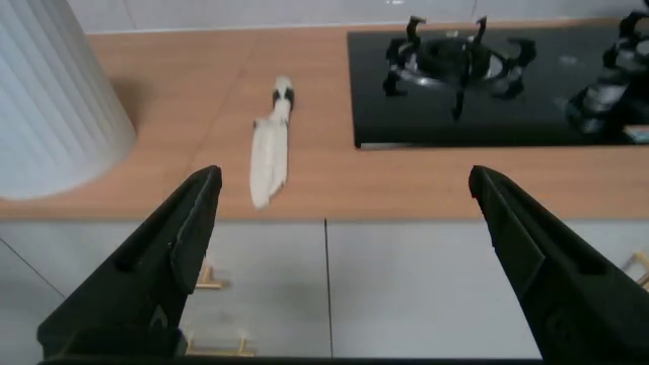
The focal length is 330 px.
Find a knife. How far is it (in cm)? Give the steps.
Position in the image: (269, 157)
Opposite edges: (251, 140), (287, 143)
Size in the image = √((287 − 251)² + (143 − 140)²) = 36 px
True size ≈ 3.9 cm
Depth = focal length × true size / size in the image = 330 × 3.9 / 36 = 35.8 cm
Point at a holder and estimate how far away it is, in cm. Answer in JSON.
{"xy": [51, 101], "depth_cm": 31.4}
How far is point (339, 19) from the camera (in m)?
0.740
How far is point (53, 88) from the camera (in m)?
0.313
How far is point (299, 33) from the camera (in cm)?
63.7
